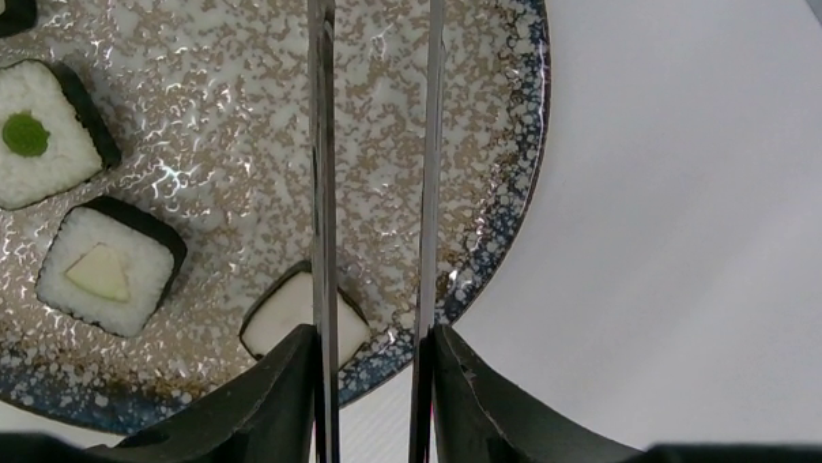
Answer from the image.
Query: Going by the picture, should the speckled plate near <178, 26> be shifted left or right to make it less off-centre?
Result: right
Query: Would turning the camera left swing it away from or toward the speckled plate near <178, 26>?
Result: toward
